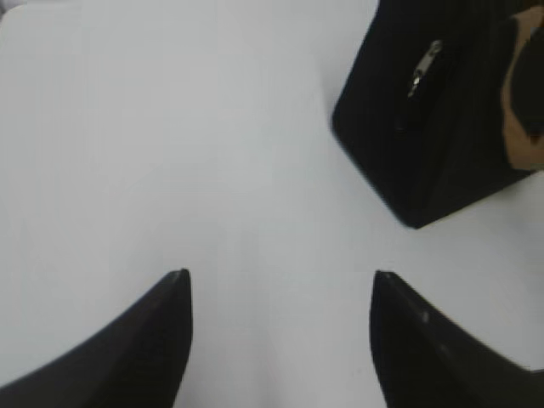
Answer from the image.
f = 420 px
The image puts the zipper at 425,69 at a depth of 297 millimeters.
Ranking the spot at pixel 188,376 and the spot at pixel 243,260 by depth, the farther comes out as the spot at pixel 243,260.
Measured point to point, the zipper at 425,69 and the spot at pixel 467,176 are 97 millimeters apart.
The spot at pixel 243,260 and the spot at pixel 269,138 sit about 148 millimeters from each other.
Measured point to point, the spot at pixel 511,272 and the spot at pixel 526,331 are 51 millimeters apart.
